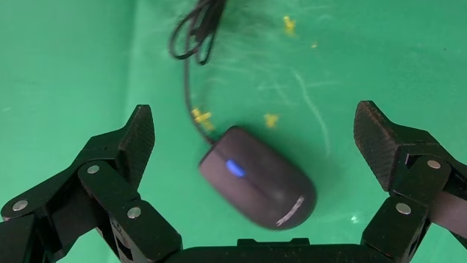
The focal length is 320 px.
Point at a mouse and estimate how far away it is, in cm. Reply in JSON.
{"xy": [258, 176], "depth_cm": 25.5}
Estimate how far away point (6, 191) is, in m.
0.242
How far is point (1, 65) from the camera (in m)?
0.219
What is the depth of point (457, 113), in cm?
28.8
